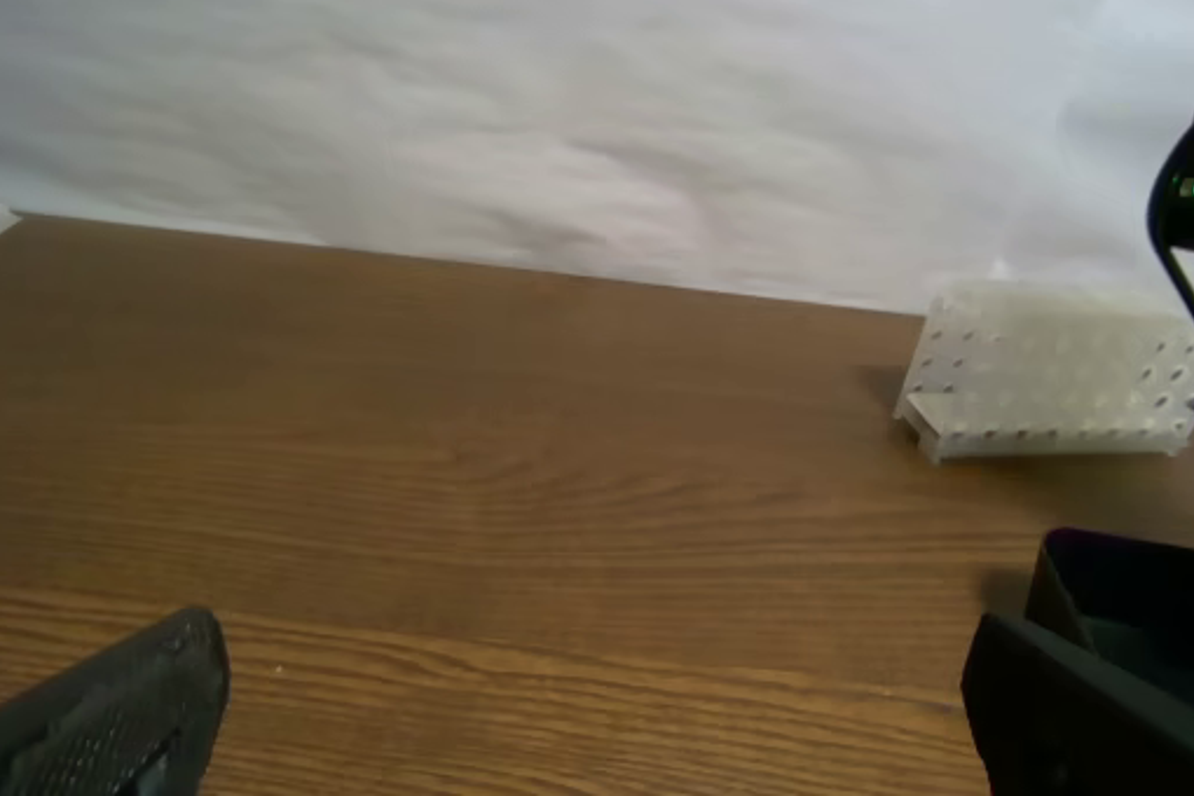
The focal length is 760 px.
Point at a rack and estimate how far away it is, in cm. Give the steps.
Position in the image: (1052, 375)
Edge pixels: (1050, 286), (1050, 453)
Apparent size = 453 - 286 = 167 px
Physical size ~ 10.2 cm
Distance = focal length * physical size / apparent size = 760 * 10.2 / 167 = 46.4 cm
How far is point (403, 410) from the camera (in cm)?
44.7
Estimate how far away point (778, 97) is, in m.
0.562
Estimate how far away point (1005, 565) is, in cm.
38.1
